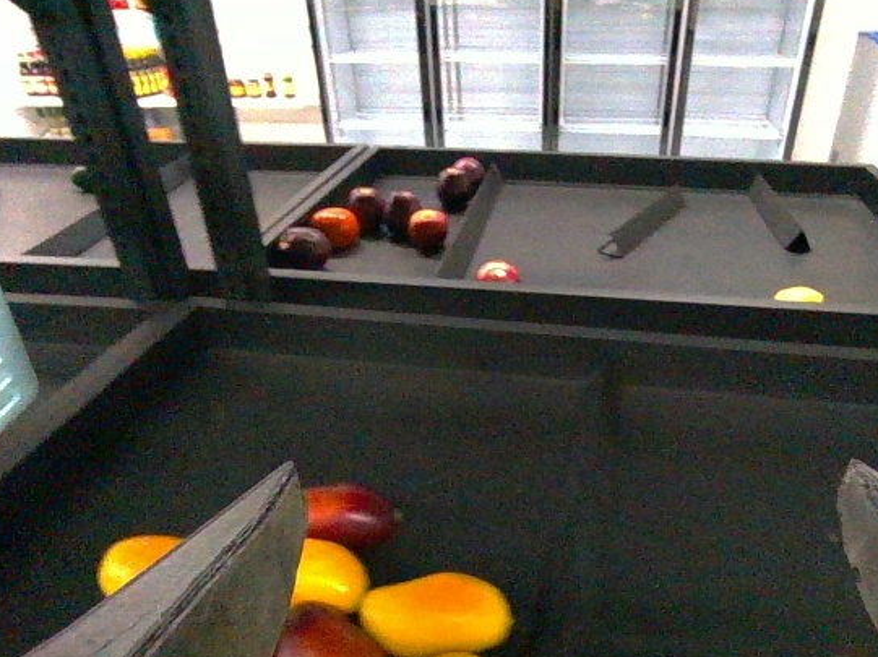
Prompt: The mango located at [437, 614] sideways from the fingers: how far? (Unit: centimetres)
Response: left 6.1

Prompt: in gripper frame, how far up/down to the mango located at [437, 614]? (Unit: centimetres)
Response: down 36.4

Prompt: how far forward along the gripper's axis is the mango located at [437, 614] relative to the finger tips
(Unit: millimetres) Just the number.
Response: 245

